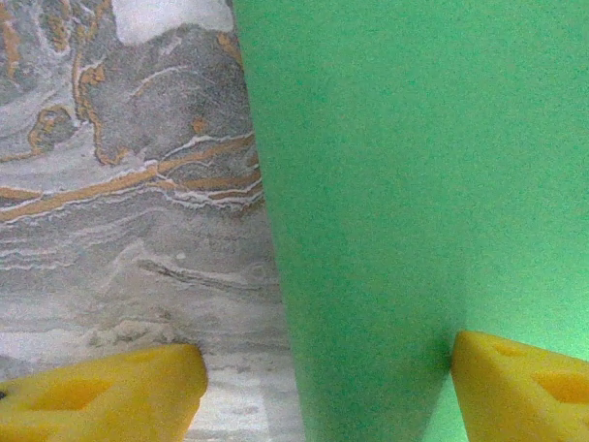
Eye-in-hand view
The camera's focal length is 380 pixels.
the green sheet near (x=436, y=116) camera depth - 8 centimetres
pre-approach gripper alignment for the green sheet - 2 centimetres right; 6 centimetres up
